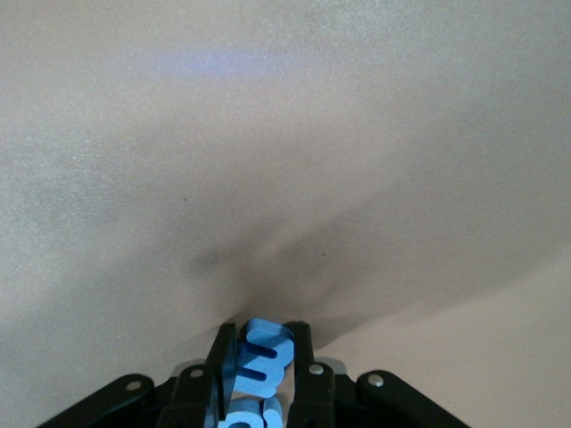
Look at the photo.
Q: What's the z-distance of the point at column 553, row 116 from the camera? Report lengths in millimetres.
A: approx. 134 mm
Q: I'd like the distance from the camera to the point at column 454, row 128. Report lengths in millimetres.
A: approx. 133 mm
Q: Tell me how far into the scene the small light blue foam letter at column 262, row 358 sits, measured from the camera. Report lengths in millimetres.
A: approx. 151 mm
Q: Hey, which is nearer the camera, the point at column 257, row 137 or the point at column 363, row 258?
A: the point at column 257, row 137
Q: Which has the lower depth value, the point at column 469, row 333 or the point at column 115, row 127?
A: the point at column 115, row 127
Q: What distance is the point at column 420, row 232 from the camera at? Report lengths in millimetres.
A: approx. 147 mm
